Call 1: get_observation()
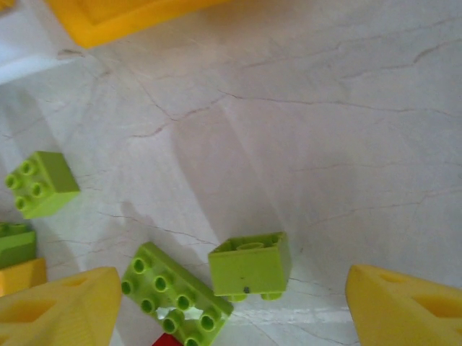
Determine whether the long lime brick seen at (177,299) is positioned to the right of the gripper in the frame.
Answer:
No.
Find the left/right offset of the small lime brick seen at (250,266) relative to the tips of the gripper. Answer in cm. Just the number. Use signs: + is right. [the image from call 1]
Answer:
+0.8
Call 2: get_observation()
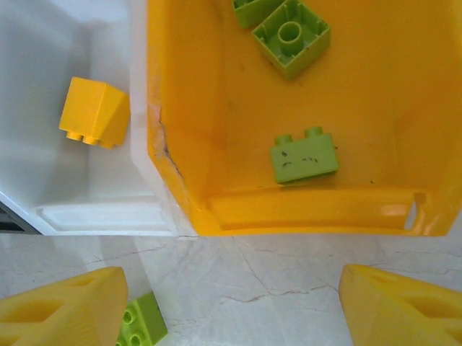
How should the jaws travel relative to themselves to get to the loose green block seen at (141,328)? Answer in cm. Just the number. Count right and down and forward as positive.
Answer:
-5.8, +9.9, +5.2
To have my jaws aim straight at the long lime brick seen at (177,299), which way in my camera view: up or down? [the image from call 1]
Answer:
down
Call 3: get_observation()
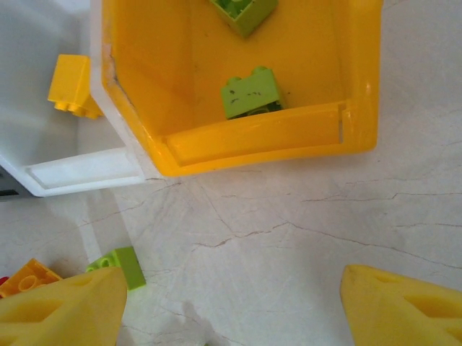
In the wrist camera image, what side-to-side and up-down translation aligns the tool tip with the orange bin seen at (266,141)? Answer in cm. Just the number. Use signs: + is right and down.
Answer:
+1.8, -2.3
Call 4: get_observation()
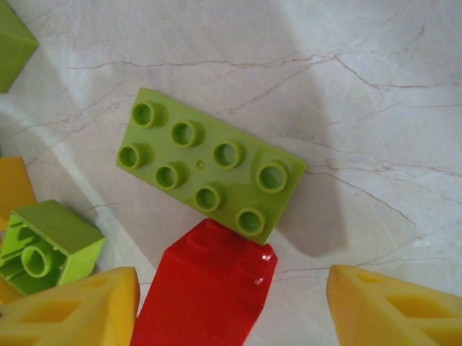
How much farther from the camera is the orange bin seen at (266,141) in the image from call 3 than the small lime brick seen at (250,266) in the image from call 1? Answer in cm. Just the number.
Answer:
2.6
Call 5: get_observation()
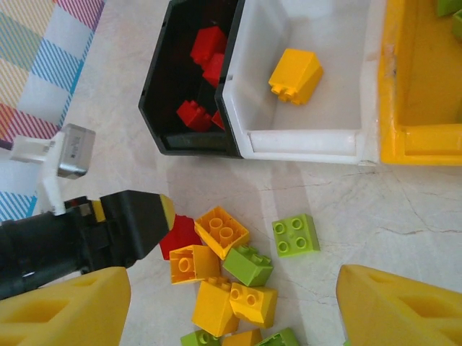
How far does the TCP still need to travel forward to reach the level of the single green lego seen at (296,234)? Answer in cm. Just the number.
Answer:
12.2
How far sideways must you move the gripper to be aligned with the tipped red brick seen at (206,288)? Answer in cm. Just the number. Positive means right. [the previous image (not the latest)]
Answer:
-0.8
